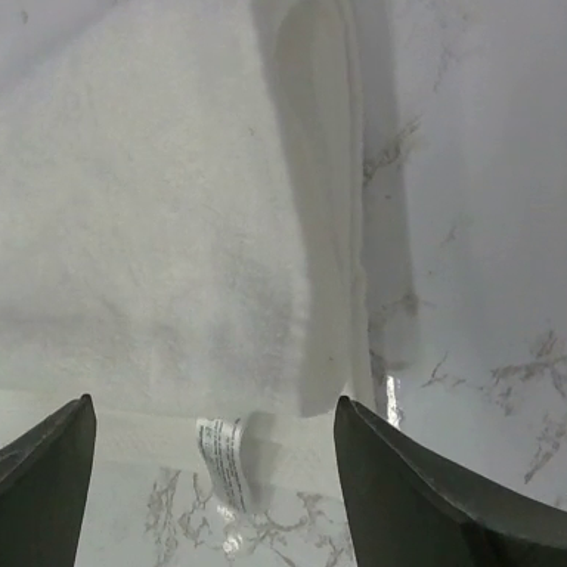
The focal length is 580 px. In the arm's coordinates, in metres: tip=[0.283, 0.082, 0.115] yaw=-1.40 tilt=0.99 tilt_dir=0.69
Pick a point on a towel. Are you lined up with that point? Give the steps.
Towel: pixel (129, 234)
Going straight down, the gripper lands at: (323, 384)
Offset right in the picture ≈ -0.104 m
Offset up in the picture ≈ 0.060 m
Picture right, in the arm's axes = (cos(yaw), sin(yaw)) = (cos(-1.40), sin(-1.40)) = (0.170, -0.985)
Picture up, in the arm's axes = (-sin(yaw), cos(yaw)) = (0.985, 0.170)
Move = offset right × picture right + offset up × picture up = -0.104 × (0.170, -0.985) + 0.060 × (0.985, 0.170) = (0.041, 0.113) m
Goal = tip + move = (0.283, 0.082) + (0.041, 0.113) = (0.324, 0.195) m
Distance to move = √(0.041² + 0.113²) = 0.120 m
Lined up (within 0.02 m)? 0.120 ≥ 0.02, so no
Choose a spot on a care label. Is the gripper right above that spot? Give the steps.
Care label: pixel (217, 434)
Going straight down, the gripper lands at: (323, 384)
Offset right in the picture ≈ -0.061 m
Offset up in the picture ≈ -0.030 m
Picture right, in the arm's axes = (cos(yaw), sin(yaw)) = (cos(-1.40), sin(-1.40)) = (0.170, -0.985)
Picture up, in the arm's axes = (-sin(yaw), cos(yaw)) = (0.985, 0.170)
Move = offset right × picture right + offset up × picture up = -0.061 × (0.170, -0.985) + (-0.030) × (0.985, 0.170) = (-0.040, 0.055) m
Goal = tip + move = (0.283, 0.082) + (-0.040, 0.055) = (0.243, 0.137) m
Distance to move = √((-0.040)² + 0.055²) = 0.068 m
Lined up (within 0.02 m)? 0.068 ≥ 0.02, so no
